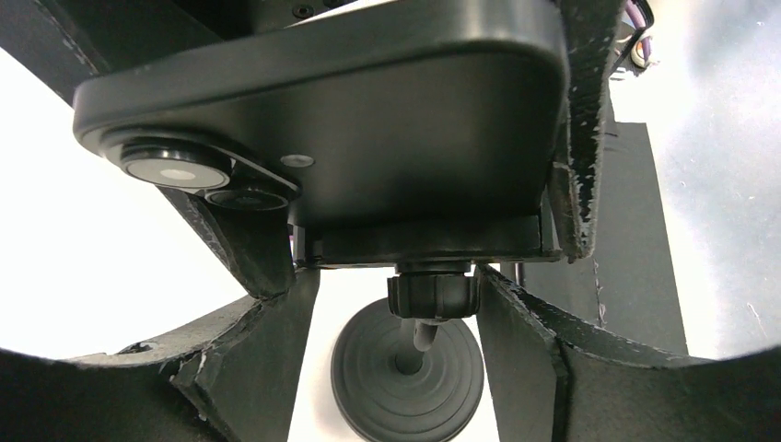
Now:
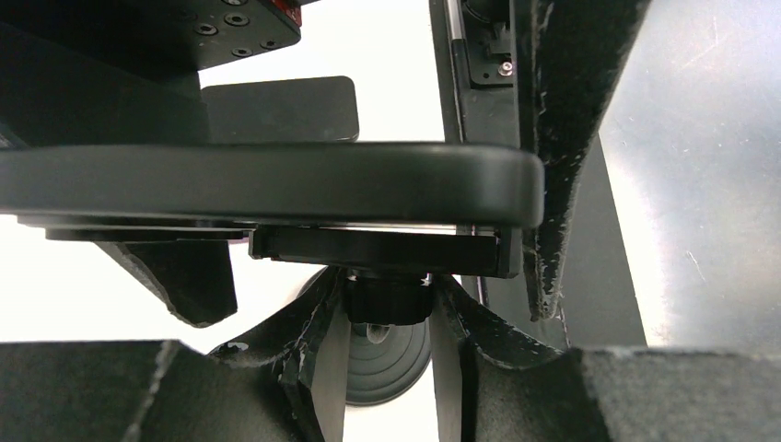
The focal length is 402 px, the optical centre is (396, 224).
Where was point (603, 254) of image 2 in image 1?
[653, 295]
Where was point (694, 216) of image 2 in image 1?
[758, 267]
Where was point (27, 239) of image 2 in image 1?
[99, 216]
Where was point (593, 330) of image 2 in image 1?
hidden
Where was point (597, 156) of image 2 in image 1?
[653, 194]
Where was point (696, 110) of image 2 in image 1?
[766, 157]
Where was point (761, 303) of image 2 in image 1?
out of view
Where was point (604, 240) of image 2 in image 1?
[655, 281]
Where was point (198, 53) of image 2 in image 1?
moved
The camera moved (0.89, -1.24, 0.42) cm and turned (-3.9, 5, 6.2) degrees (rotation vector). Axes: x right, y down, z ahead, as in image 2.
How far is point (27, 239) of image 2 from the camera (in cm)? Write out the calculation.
Same point in image 1: (99, 216)
Lens distortion: small
Without the rotation = (99, 216) rotated by (3.9, -5, -6.2) degrees = (40, 224)
Disparity in y = 224 − 239 = -15 px
Pixels from centre = 224 − 224 = 0 px
Depth = (focal length × move down − pixels from centre × move ahead) / disparity = (402 × (-1.24) − 0 × 0.42) / (-15) = (-498.48 − 0) / (-15) = -498.48 / (-15) = 33.2 cm
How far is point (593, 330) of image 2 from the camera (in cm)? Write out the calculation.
Same point in image 1: hidden, so can't triangulate
Depth by eye ≈ 32.8 cm
